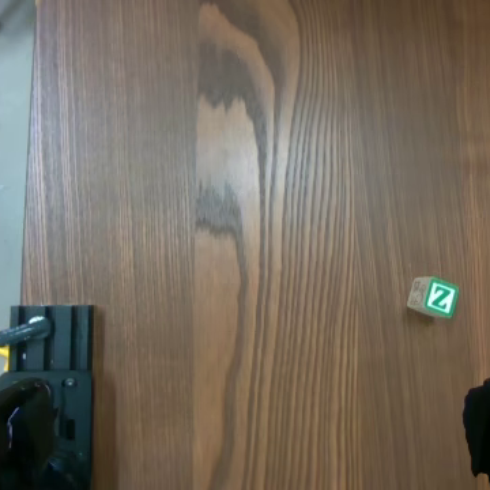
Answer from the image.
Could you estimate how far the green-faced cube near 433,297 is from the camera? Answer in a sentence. The estimated depth of the green-faced cube near 433,297 from the camera is 15.7in.
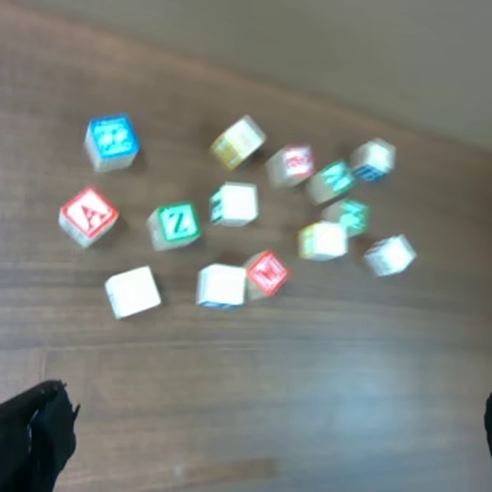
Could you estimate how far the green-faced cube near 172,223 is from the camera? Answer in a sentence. The estimated depth of the green-faced cube near 172,223 from the camera is 13.8in.
